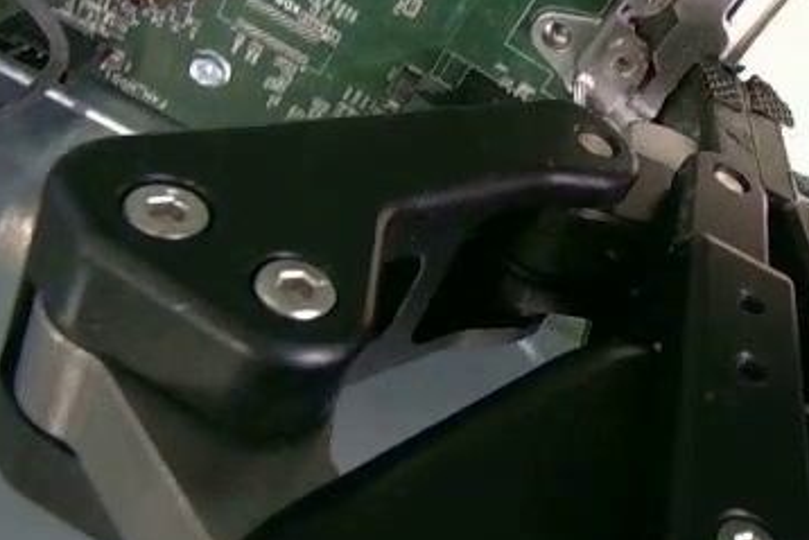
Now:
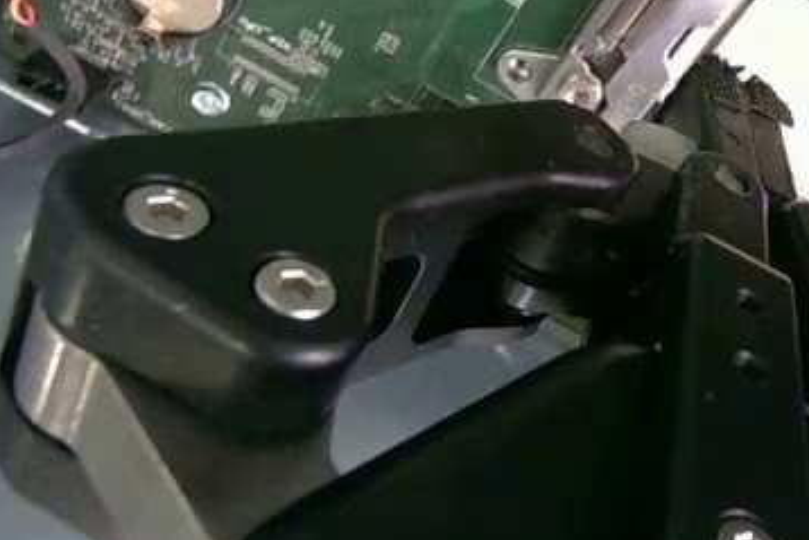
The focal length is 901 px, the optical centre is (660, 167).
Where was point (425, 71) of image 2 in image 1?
[450, 37]
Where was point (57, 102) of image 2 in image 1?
[37, 70]
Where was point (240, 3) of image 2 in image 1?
out of view
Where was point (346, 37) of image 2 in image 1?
out of view
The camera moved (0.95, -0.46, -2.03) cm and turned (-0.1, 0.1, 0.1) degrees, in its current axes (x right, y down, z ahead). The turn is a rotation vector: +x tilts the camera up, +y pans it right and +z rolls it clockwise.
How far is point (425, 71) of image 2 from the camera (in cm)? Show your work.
Match in image 1: (450, 37)
Lens distortion: small
Without the rotation = (450, 37) rotated by (0.1, -0.1, -0.1) degrees = (448, 36)
Shift in y = 36 - 71 = -35 px
Pixels from centre = 36 - 167 = -131 px
Depth = (focal length * move down - pixels from centre * move ahead) / shift = (901 * (-0.46) - (-131) * (-2.03)) / (-35) = (-414.46 - 265.93) / (-35) = -680.39 / (-35) = 19.4 cm
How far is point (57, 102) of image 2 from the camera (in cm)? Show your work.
Match in image 1: (37, 70)
Lens distortion: too large to triangulate
Estimated depth ~ 18.7 cm
